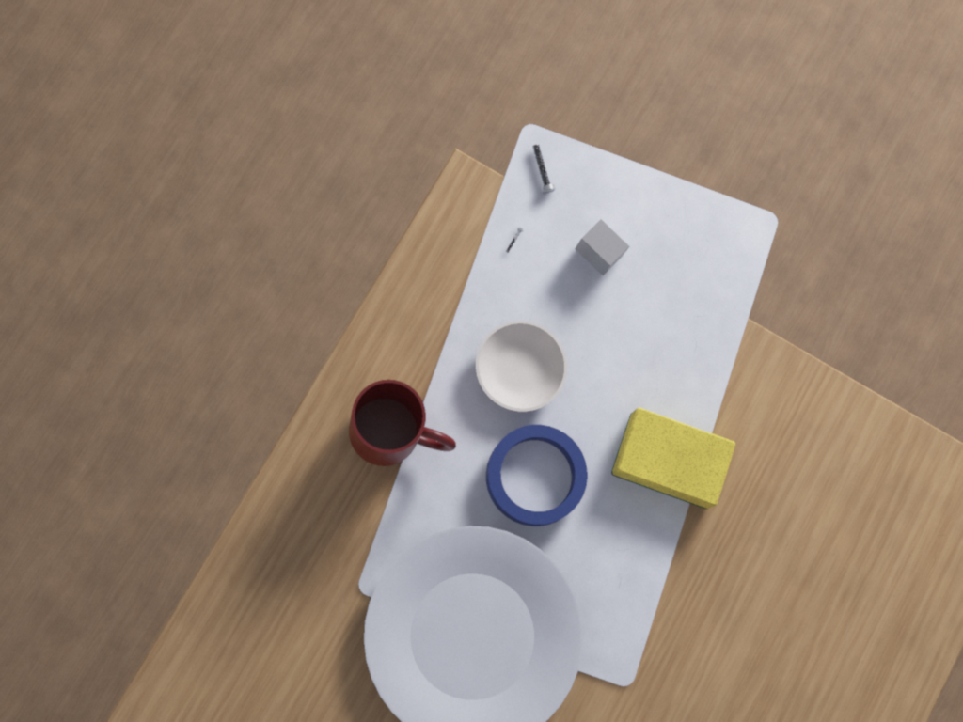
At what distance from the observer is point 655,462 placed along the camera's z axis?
1.59 metres

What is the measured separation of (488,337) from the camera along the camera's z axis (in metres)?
1.60

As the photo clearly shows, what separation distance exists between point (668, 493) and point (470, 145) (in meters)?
1.14

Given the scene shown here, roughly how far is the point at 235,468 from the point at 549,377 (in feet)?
3.19

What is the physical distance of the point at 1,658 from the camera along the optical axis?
236.8cm

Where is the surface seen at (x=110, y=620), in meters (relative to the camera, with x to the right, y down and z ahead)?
(-0.569, 0.399, 2.396)

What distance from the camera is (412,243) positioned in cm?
164.0

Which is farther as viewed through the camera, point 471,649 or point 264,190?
point 264,190

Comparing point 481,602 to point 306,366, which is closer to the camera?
point 481,602

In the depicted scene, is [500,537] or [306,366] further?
[306,366]

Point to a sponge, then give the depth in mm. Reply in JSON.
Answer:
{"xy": [673, 458], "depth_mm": 1589}

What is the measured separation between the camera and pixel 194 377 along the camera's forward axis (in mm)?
2483

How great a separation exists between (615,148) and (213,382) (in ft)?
2.55

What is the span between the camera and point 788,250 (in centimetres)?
263.4

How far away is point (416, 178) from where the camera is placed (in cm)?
258.8

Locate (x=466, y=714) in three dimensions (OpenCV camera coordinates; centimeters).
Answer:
(-1.4, 34.8, 154.1)

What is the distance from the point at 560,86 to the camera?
2647mm

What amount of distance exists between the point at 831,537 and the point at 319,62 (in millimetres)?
1353
